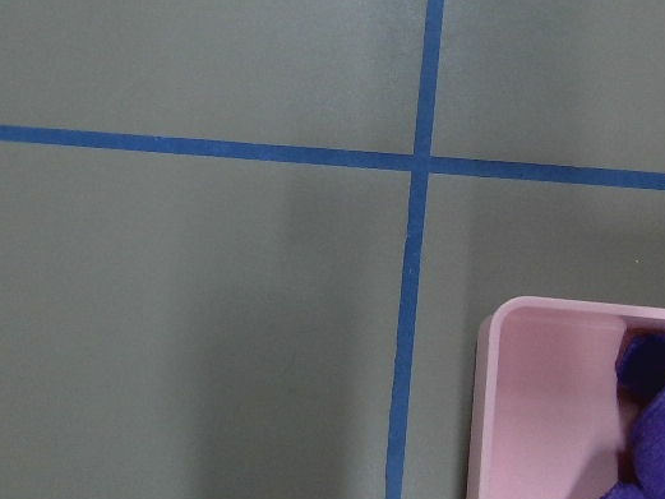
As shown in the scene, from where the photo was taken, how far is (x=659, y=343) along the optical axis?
31.2 cm

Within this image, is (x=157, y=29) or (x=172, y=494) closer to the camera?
(x=172, y=494)

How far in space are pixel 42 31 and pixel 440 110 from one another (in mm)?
258

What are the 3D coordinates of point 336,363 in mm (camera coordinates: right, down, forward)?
(2, 66, 344)

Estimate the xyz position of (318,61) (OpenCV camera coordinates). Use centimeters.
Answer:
(-0.8, -11.5, 35.9)

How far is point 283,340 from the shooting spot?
349mm

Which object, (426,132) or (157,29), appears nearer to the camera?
(426,132)

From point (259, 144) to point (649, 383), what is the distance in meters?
0.26

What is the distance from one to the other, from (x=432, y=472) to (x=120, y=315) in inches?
8.05

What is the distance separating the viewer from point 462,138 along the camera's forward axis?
34.5 cm

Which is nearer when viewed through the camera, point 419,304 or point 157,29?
point 419,304

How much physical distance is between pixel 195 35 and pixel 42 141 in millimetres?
116

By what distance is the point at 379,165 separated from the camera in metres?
0.35

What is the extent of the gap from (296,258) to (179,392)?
105 millimetres

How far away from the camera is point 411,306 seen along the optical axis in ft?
1.12

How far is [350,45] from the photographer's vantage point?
1.173 feet

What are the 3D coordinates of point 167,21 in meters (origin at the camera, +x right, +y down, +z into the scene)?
(-0.103, -0.143, 0.373)

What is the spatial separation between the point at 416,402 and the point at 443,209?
0.369ft

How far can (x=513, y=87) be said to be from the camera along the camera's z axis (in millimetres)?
344

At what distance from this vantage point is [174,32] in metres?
0.37

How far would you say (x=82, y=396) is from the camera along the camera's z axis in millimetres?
360
